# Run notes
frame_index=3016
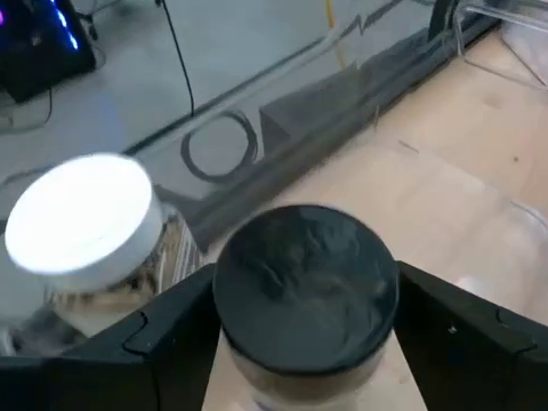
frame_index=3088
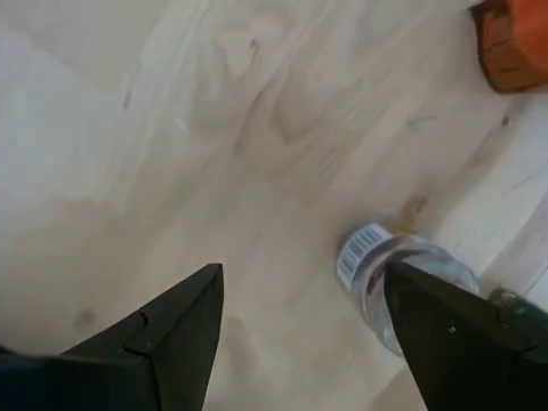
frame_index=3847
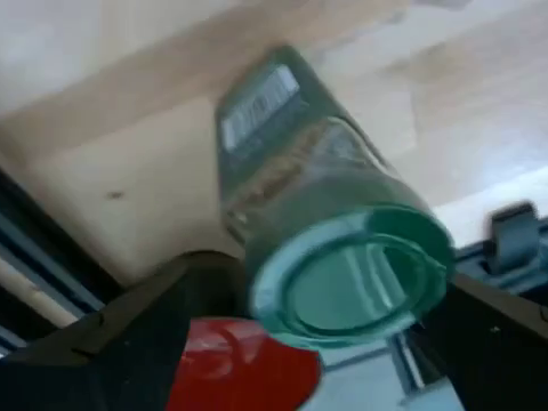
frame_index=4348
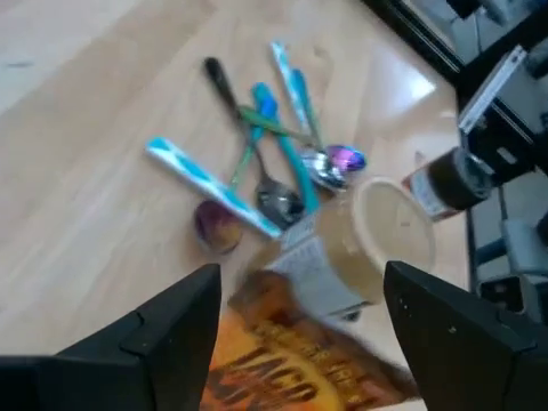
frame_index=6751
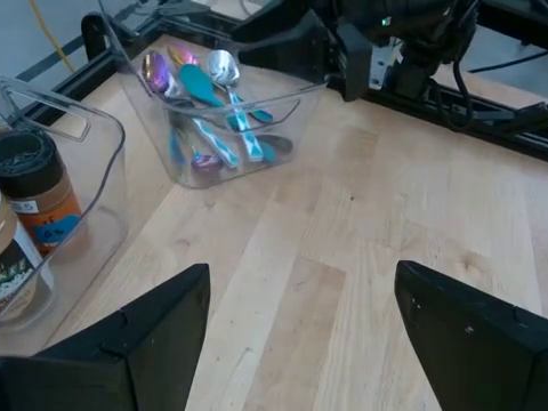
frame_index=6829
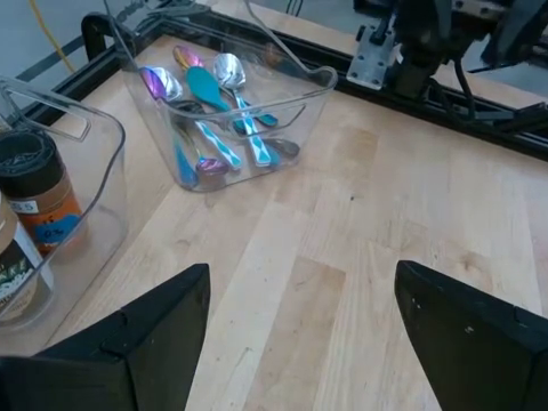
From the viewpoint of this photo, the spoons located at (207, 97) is 45 cm away.
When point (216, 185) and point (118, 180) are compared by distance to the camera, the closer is point (118, 180).
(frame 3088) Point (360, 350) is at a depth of 19 cm.
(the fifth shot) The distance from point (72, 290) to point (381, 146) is 37 cm.
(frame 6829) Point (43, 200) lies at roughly 25 cm from the camera.
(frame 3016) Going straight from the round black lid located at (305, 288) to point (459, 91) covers 25 cm.
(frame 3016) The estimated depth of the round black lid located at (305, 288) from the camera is 8 cm.
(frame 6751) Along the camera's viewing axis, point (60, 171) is 25 cm out.
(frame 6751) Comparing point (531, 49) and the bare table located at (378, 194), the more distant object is point (531, 49).
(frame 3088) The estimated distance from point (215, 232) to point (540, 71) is 14 cm.
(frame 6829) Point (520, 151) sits 49 cm from the camera.
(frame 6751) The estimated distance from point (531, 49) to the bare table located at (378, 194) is 57 cm.
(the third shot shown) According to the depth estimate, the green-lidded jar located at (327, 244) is 7 cm from the camera.
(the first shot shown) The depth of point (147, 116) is 154 cm.
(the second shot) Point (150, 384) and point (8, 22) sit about 14 cm from each other.
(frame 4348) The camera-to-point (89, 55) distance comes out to 25 cm.
